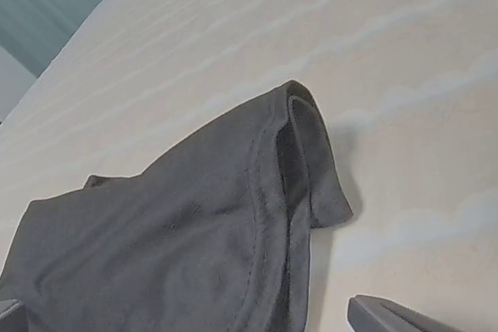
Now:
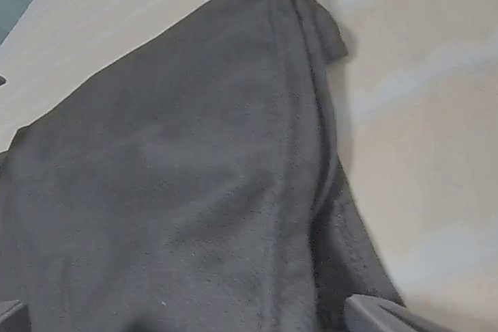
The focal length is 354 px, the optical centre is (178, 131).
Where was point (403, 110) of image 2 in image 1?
[352, 278]
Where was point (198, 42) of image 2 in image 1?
[178, 167]
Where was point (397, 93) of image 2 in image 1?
[351, 257]
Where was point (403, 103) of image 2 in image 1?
[353, 270]
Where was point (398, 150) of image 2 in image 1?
[336, 321]
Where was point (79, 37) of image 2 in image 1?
[95, 106]
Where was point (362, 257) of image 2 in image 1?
out of view
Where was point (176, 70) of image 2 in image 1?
[156, 191]
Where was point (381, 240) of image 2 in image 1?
out of view
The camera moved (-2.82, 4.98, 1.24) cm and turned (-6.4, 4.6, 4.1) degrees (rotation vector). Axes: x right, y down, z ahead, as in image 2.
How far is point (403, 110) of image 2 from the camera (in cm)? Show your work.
Same point in image 1: (352, 278)
Lens distortion: too large to triangulate
Estimated depth ≈ 13.2 cm
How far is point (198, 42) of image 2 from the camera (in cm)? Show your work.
Same point in image 1: (178, 167)
Lens distortion: small
Without the rotation = (178, 167) rotated by (6.4, -4.6, -4.1) degrees = (151, 128)
Shift in y = 128 - 42 = 86 px
Pixels from centre = 128 - 131 = -3 px
Depth = (focal length × move down - pixels from centre × move ahead) / shift = (354 × 4.98 - (-3) × 1.24) / 86 = (1762.92 - (-3.72)) / 86 = 1766.64 / 86 = 20.5 cm
